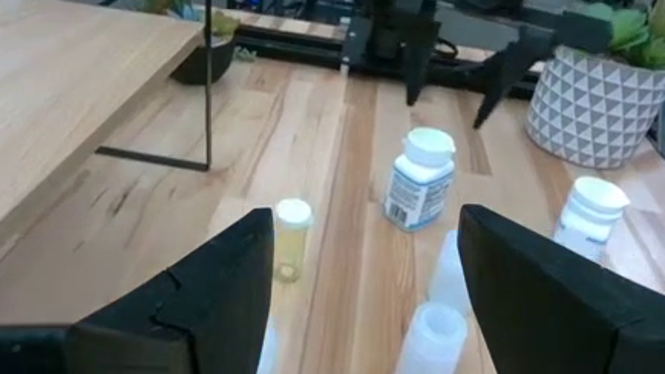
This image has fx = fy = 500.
> Which direction word would mislead someone about where the small yellow bottle @ 293,212 is relative to the white medicine bottle @ 423,170, left or right?
Right
> To get the white medicine bottle @ 423,170 closer to the gripper, should someone slide it left or right in the camera image?
Left
